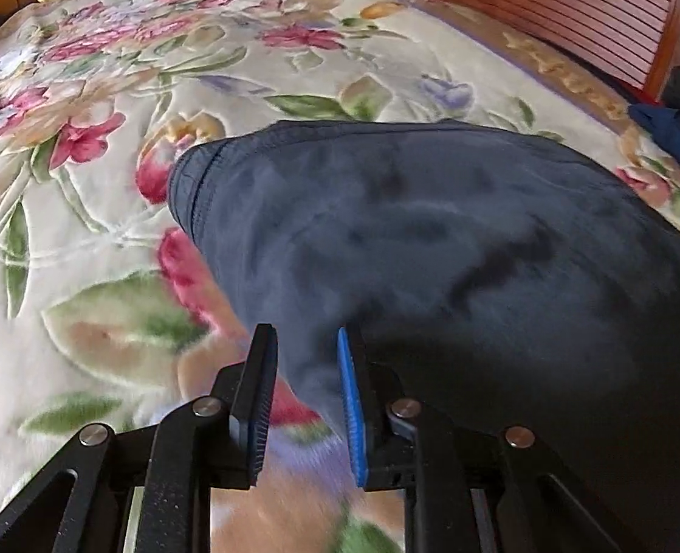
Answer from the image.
What distance separates the bed at pixel 33,177 from the spot at pixel 426,94?
Answer:
The real-world distance between the bed at pixel 33,177 and the spot at pixel 426,94 is approximately 18.0 inches.
The bed at pixel 33,177: less than 20 inches from camera? Reply YES or NO.
Answer:
YES.
From the camera's point of view, which is nearer: the spot at pixel 179,389 or the spot at pixel 152,29?
Answer:
Of the spot at pixel 179,389 and the spot at pixel 152,29, the one in front from the camera's view is the spot at pixel 179,389.
